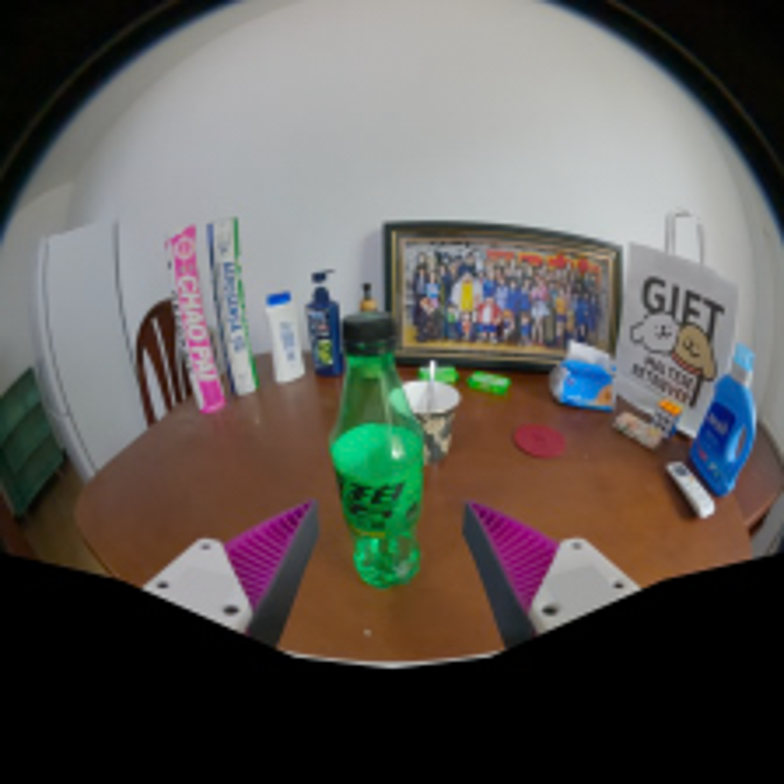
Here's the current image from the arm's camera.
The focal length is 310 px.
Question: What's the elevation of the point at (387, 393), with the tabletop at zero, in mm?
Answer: 204 mm.

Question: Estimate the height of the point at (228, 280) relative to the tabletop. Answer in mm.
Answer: 261 mm.

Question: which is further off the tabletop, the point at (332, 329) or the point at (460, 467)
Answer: The point at (332, 329).

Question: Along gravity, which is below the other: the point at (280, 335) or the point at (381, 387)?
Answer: The point at (280, 335).

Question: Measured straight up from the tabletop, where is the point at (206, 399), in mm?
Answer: 33 mm.

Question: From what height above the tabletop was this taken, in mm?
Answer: 285 mm.

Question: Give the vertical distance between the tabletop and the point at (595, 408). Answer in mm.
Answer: 0 mm.

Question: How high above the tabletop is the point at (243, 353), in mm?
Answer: 97 mm.

